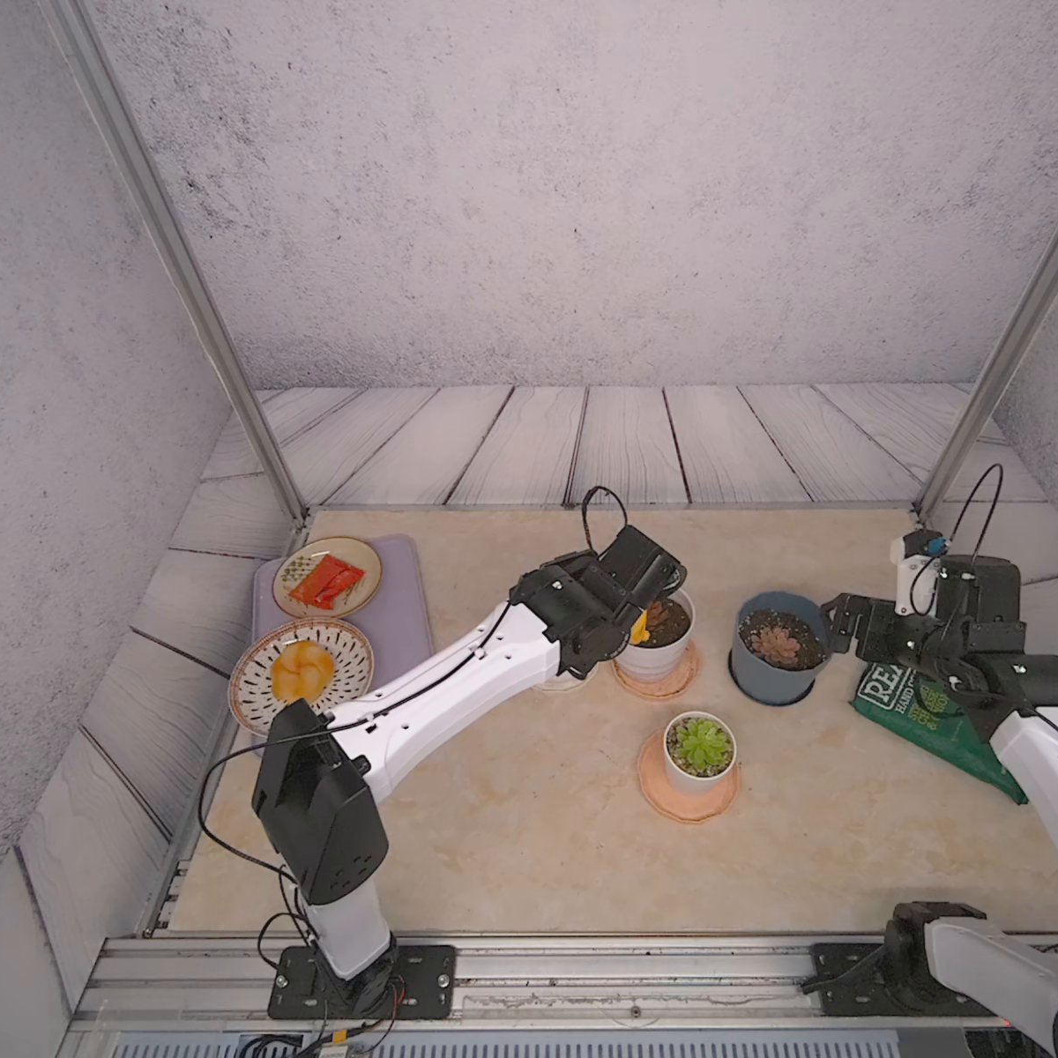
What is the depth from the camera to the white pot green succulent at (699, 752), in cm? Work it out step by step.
Opposite edges: (662, 752), (736, 752)
Actual span ≈ 9.3 cm
Span in pixels = 736 - 662 = 74 px
Focal length ≈ 670 px
Depth = focal length * actual span / span in pixels = 670 * 9.3 / 74 = 84.2 cm
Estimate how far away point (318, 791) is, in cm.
43.2
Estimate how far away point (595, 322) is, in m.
0.999
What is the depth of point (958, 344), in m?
1.022
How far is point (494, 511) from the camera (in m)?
1.237
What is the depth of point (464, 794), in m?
0.897
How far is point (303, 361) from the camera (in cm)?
104.3
